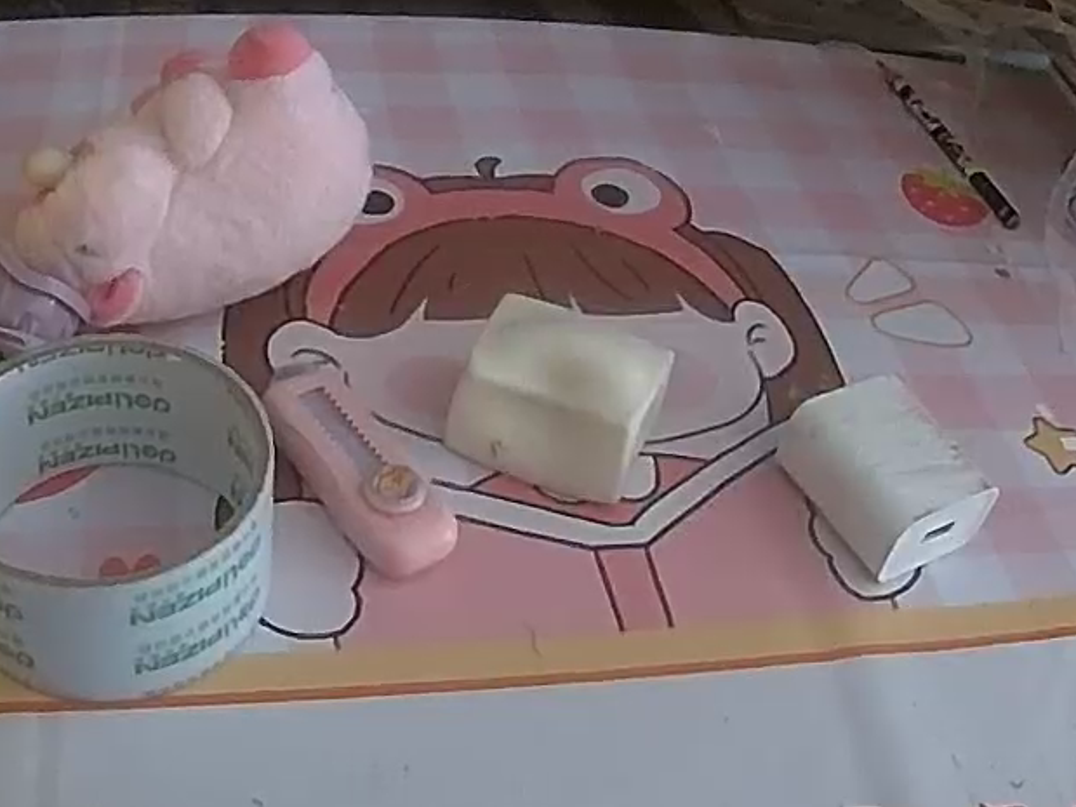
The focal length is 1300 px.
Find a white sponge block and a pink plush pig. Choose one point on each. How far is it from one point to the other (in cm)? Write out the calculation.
White sponge block: at (558, 395), depth ≈ 34.6 cm
Pink plush pig: at (200, 188), depth ≈ 35.7 cm
Gap in the image plane ≈ 11.6 cm
Depth gap = 35.7 - 34.6 = 1.1 cm
Distance = sqrt(gap in the image plane^2 + depth gap^2) = sqrt(11.6^2 + 1.1^2) = 11.7 cm
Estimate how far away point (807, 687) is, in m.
0.324
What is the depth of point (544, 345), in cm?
35.3
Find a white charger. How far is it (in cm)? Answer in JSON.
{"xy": [885, 479], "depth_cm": 34.0}
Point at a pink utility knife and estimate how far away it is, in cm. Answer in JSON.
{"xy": [360, 470], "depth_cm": 34.2}
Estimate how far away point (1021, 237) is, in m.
0.476
